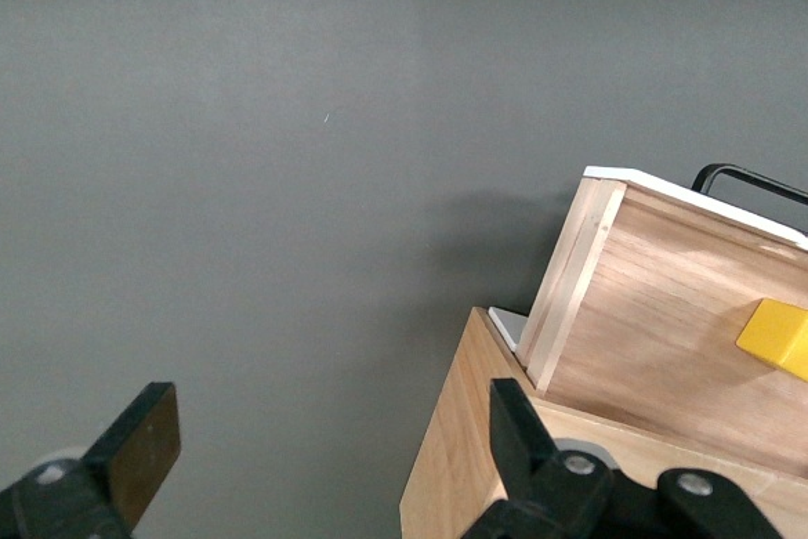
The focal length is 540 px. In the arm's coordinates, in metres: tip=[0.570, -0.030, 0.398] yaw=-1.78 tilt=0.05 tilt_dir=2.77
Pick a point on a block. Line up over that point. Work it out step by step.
Block: pixel (772, 337)
Spot straight below the gripper: (364, 220)
Gap right in the picture ≈ 0.325 m
Gap up in the picture ≈ -0.075 m
Picture right, in the arm's axes = (cos(yaw), sin(yaw)) = (cos(-1.78), sin(-1.78)) = (-0.208, -0.978)
Picture up, in the arm's axes = (-sin(yaw), cos(yaw)) = (0.978, -0.208)
Move = gap right × picture right + gap up × picture up = 0.325 × (-0.208, -0.978) + (-0.075) × (0.978, -0.208) = (-0.141, -0.302) m
Goal = tip + move = (0.570, -0.030) + (-0.141, -0.302) = (0.429, -0.332) m
Length of the move = √((-0.141)² + (-0.302)²) = 0.333 m
Lined up already (within 0.02 m)? 0.333 ≥ 0.02, so no
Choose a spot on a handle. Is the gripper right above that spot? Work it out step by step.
Handle: pixel (712, 172)
Spot straight below the gripper: (364, 220)
Gap right in the picture ≈ 0.273 m
Gap up in the picture ≈ 0.056 m
Picture right, in the arm's axes = (cos(yaw), sin(yaw)) = (cos(-1.78), sin(-1.78)) = (-0.208, -0.978)
Picture up, in the arm's axes = (-sin(yaw), cos(yaw)) = (0.978, -0.208)
Move = gap right × picture right + gap up × picture up = 0.273 × (-0.208, -0.978) + 0.056 × (0.978, -0.208) = (-0.002, -0.279) m
Goal = tip + move = (0.570, -0.030) + (-0.002, -0.279) = (0.568, -0.309) m
Length of the move = √((-0.002)² + (-0.279)²) = 0.279 m
Lined up (within 0.02 m)? 0.279 ≥ 0.02, so no
